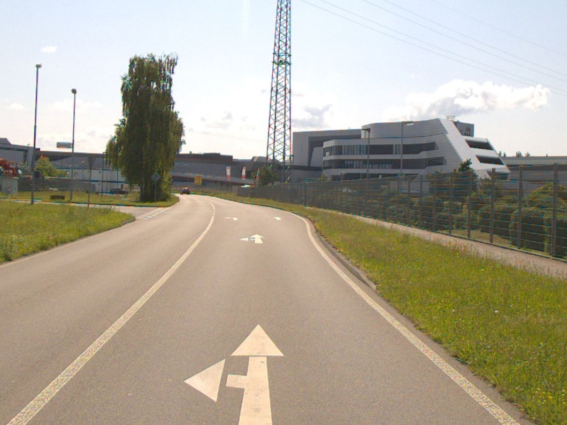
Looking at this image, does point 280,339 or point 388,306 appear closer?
point 280,339

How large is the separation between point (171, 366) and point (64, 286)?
682cm

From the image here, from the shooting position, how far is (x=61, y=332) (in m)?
9.41

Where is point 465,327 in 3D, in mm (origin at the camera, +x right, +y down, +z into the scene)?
(1980, 1199, 9422)

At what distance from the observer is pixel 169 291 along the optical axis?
13.2 meters

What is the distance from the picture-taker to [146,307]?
11.4 m

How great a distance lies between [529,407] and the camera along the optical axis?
6.39m

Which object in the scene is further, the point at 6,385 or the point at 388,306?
the point at 388,306

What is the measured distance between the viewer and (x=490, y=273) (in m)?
15.0

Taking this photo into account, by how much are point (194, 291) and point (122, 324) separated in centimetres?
334

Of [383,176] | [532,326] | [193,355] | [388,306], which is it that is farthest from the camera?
[383,176]

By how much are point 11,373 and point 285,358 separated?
2.41 m

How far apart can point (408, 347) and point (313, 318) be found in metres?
2.12

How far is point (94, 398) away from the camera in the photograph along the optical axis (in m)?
6.43

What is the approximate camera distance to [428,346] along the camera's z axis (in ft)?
29.0

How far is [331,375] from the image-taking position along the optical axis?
7349 millimetres

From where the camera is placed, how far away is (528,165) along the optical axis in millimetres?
22053

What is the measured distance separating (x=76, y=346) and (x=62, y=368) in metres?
1.00

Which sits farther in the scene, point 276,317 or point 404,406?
point 276,317

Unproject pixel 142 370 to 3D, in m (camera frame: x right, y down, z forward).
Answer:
(-1.22, 1.29, 7.50)

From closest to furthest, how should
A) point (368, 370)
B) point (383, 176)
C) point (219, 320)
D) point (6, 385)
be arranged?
point (6, 385), point (368, 370), point (219, 320), point (383, 176)

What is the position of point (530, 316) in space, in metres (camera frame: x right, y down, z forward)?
(2.74, 1.10, 9.59)

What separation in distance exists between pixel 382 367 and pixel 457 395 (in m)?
1.19
